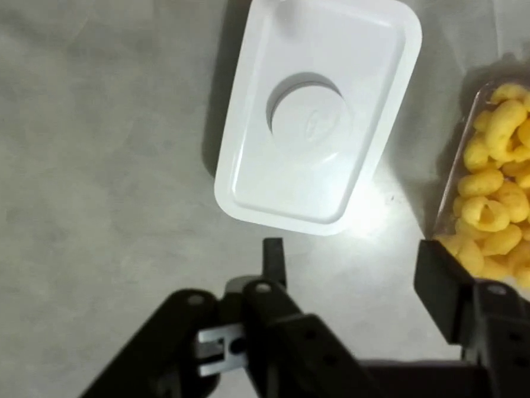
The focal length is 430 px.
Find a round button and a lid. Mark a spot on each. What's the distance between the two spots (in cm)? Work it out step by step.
Round button: pixel (311, 120), depth ≈ 31.1 cm
Lid: pixel (329, 49), depth ≈ 28.8 cm
Difference across the image ≈ 4.4 cm
Depth difference = 31.1 - 28.8 = 2.3 cm
Straight-line distance = √(difference across the image² + depth difference²) = √(4.4² + 2.3²) = 5.0 cm
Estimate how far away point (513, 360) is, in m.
0.088
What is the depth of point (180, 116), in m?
0.311
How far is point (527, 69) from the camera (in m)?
0.300
